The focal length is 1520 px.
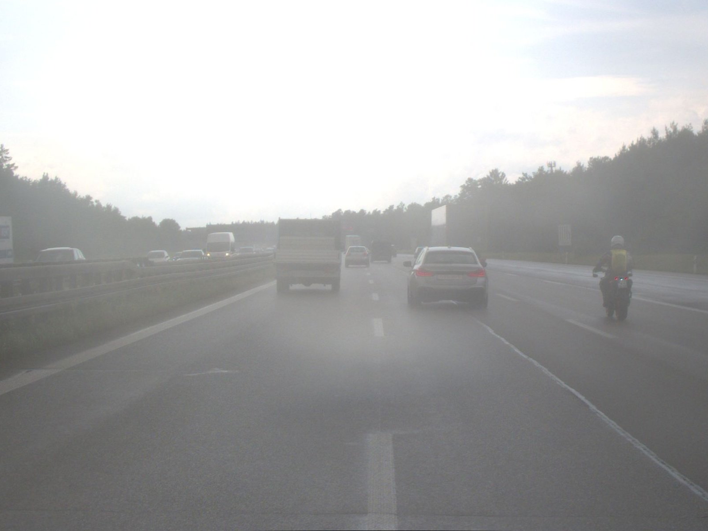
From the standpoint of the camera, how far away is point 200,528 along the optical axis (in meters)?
8.39

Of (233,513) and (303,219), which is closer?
(233,513)

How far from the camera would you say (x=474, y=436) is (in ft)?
40.1

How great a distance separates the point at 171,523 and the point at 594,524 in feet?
7.77

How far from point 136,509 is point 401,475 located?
1998mm

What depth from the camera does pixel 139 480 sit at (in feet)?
33.2

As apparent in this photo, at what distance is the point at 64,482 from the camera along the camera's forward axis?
32.4ft

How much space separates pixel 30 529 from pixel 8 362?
10.9 m

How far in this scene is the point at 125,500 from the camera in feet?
30.1

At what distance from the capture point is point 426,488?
9.68 metres

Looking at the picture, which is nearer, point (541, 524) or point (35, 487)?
point (541, 524)

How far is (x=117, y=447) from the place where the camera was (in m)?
11.6

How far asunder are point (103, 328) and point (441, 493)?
16.4 m

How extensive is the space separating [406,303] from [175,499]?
81.3 feet

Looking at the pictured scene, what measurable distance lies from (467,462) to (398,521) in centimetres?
233

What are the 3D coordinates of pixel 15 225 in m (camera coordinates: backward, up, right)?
(-59.34, 1.56, -13.23)

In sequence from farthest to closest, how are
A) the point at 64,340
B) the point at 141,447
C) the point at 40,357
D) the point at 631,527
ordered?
the point at 64,340 → the point at 40,357 → the point at 141,447 → the point at 631,527

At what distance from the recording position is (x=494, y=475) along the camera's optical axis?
1028 centimetres

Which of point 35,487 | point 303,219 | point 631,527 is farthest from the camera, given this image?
point 303,219

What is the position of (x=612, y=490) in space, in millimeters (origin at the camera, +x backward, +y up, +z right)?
(-9676, -1427, 1649)

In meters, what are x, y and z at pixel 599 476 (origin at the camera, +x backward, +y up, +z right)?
(-10.10, -1.40, 1.64)

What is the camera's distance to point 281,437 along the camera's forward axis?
39.4 ft
